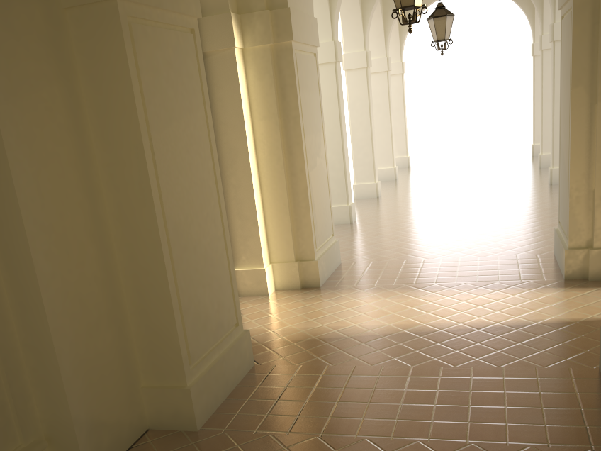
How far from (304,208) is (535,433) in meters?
5.41

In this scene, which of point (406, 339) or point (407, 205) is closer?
point (406, 339)

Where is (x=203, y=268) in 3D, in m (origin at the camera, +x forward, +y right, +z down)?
(5.88, -0.92, 0.41)

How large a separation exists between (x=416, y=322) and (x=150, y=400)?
139 inches

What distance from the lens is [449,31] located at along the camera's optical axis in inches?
463

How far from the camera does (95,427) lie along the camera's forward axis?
479 cm

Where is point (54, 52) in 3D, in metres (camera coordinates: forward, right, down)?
(4.80, -1.82, -1.27)

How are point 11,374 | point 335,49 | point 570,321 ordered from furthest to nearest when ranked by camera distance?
point 335,49, point 570,321, point 11,374

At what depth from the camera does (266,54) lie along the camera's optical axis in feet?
29.9

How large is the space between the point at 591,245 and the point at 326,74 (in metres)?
7.56

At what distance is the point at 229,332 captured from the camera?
6409 millimetres

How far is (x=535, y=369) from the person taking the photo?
19.4ft

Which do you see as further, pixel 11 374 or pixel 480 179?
pixel 480 179

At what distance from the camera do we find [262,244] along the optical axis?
31.0 feet

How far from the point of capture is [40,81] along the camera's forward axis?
460 centimetres

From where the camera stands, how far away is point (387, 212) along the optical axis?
15654 mm

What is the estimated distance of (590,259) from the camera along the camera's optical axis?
838 cm

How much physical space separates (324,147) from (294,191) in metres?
1.35

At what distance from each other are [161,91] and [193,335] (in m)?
2.11

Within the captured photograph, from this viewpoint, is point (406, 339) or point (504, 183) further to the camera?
point (504, 183)

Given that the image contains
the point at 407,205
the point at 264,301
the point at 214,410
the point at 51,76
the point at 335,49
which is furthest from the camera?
the point at 407,205

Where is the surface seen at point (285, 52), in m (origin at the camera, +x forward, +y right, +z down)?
(9.13, -0.22, -2.40)

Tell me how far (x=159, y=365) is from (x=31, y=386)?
1.15 metres
